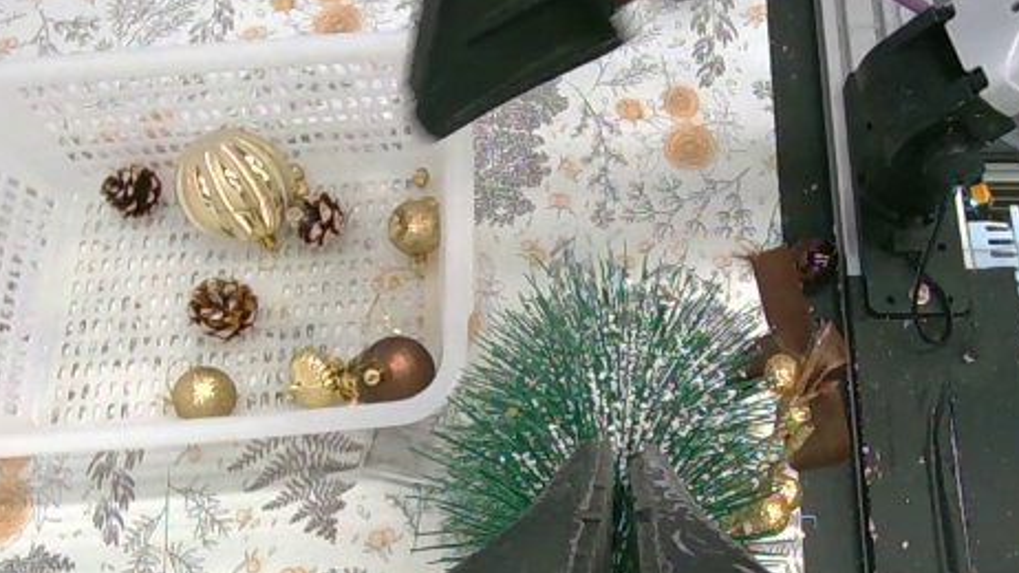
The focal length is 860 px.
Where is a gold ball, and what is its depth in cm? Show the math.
Location: (201, 395)
Edges: (170, 392), (234, 392)
Apparent span = 234 − 170 = 64 px
True span ≈ 4.1 cm
Depth = focal length × true span / apparent span = 860 × 4.1 / 64 = 55.1 cm
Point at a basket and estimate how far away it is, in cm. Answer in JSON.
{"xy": [56, 325], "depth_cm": 60.1}
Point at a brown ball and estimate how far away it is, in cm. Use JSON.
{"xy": [393, 369], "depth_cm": 53.5}
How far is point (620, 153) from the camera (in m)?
0.643
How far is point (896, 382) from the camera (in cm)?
57.4
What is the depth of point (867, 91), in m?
0.521
